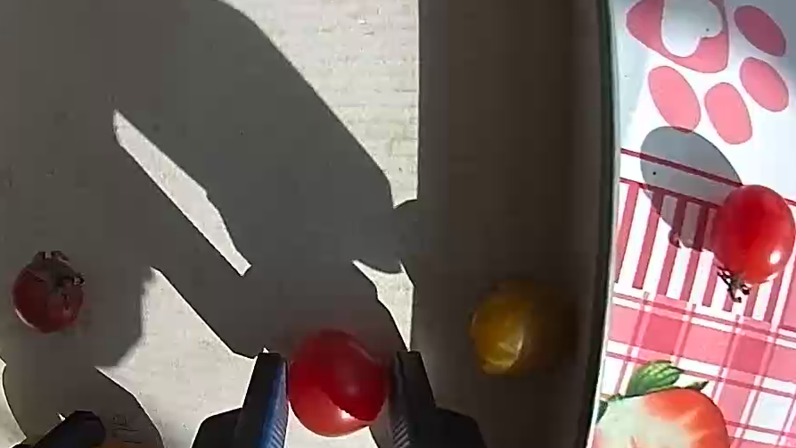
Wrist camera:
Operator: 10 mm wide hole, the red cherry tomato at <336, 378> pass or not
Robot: nope
